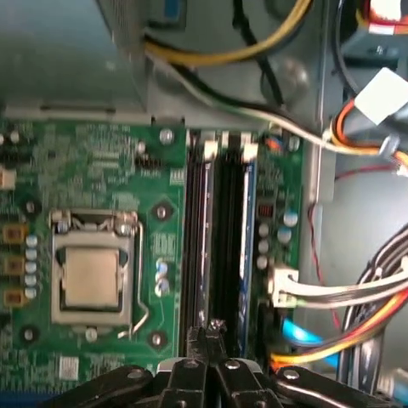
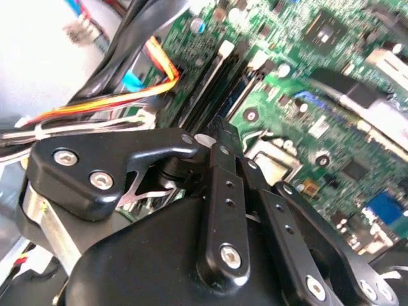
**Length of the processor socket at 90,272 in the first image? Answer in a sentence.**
The real-world length of the processor socket at 90,272 in the first image comes to approximately 0.067 metres.

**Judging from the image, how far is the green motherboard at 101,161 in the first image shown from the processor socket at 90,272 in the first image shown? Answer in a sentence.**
The processor socket at 90,272 in the first image shown lies at a distance from the green motherboard at 101,161 in the first image shown of about 0.064 metres.

